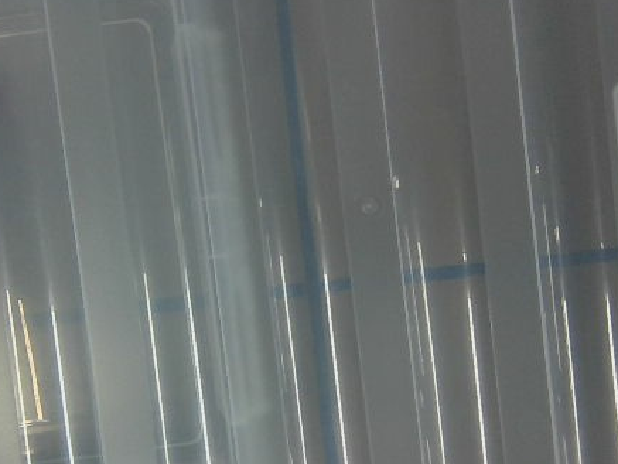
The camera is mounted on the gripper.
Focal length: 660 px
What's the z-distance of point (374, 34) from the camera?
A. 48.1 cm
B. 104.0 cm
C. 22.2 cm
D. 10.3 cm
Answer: A.
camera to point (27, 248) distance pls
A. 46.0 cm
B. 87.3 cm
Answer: A.
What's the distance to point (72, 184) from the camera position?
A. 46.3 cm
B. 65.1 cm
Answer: A.
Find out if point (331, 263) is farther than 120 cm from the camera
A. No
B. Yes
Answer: A.
